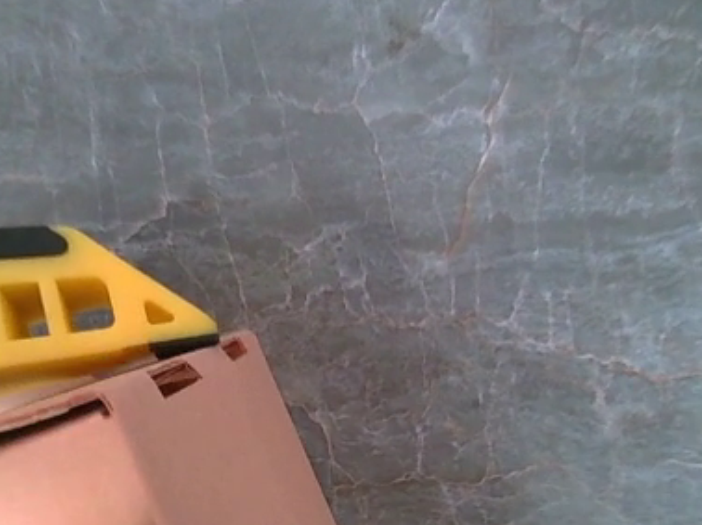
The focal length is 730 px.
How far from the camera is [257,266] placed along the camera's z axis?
0.189m

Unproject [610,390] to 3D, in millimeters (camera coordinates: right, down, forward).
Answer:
(58, 29, 167)

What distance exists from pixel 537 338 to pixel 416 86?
6.5cm

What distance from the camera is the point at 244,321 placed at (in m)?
0.192

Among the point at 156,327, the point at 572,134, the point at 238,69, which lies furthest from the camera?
the point at 238,69

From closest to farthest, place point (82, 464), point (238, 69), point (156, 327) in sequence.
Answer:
point (82, 464) < point (156, 327) < point (238, 69)

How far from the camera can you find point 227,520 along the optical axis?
0.401ft

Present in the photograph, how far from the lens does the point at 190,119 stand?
0.190m

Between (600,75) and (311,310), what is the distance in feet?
0.283

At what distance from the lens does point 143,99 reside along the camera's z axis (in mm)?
193

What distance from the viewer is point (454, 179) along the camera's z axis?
6.78 inches

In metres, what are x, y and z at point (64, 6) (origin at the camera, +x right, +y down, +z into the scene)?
(-0.079, -0.071, 0.198)

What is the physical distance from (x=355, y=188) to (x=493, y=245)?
36mm

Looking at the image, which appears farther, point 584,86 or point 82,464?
point 584,86

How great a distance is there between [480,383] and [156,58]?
0.387 feet

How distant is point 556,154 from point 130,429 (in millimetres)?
110

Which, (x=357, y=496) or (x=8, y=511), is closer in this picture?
(x=8, y=511)

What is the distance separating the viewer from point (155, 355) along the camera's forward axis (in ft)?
0.478

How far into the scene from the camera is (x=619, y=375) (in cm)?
16.6

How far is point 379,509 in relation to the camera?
0.611ft

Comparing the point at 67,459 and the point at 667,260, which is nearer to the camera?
the point at 67,459

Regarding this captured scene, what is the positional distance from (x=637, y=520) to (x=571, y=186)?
0.256 feet

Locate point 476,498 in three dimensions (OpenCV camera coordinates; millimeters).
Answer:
(31, 58, 179)
